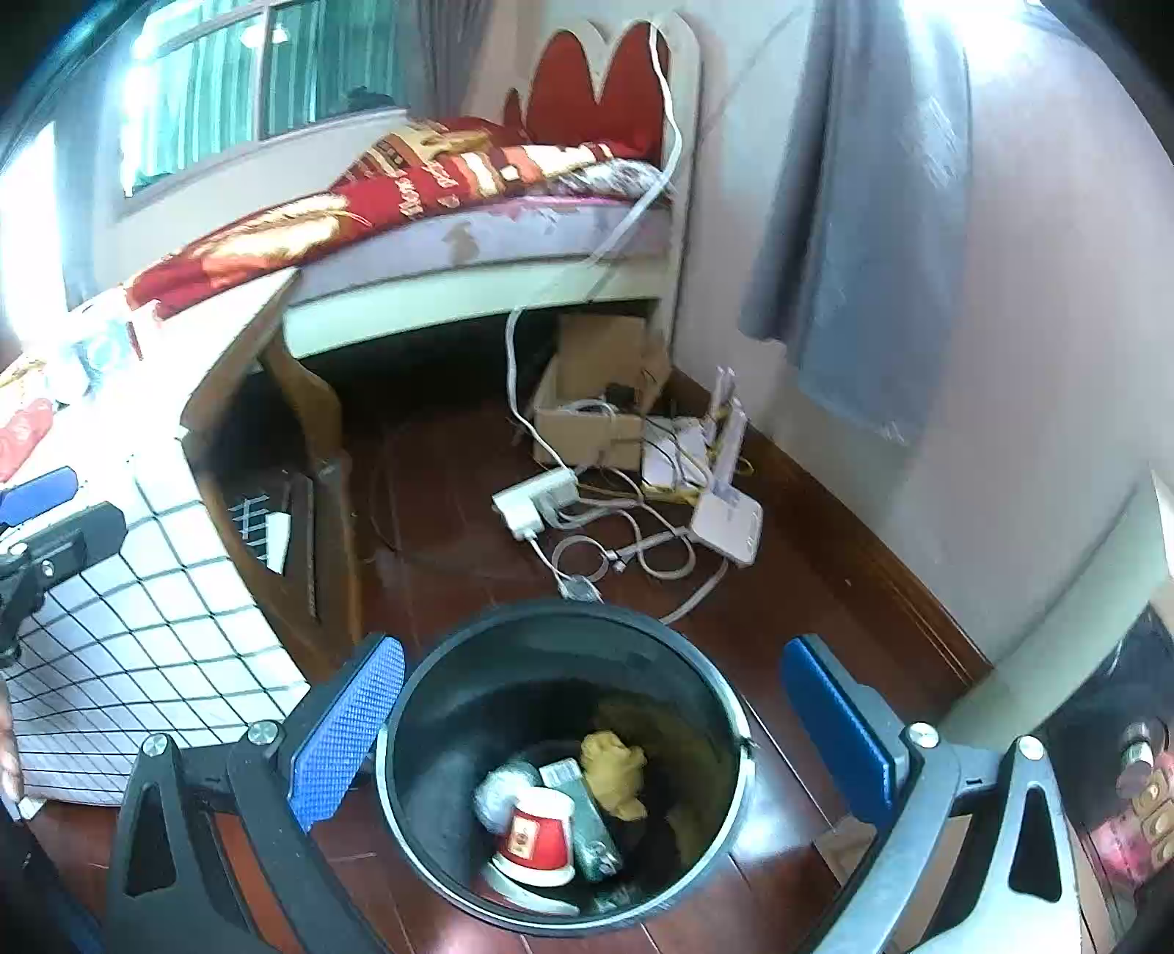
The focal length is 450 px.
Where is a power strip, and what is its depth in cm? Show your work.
Location: (535, 500)
Edges: (504, 521), (577, 487)
Span in pixels = sqrt((577 - 504)**2 + (521 - 487)**2) = 81 px
Real span ~ 13.3 cm
Depth = focal length * real span / span in pixels = 450 * 13.3 / 81 = 73.9 cm
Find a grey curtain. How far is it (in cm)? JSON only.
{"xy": [858, 219], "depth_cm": 34.2}
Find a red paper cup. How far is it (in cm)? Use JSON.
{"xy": [531, 837], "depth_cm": 31.8}
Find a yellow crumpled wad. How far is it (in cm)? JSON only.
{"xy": [616, 770], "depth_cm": 39.7}
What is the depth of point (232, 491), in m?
0.639
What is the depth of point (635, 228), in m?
0.774
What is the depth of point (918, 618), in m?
0.563
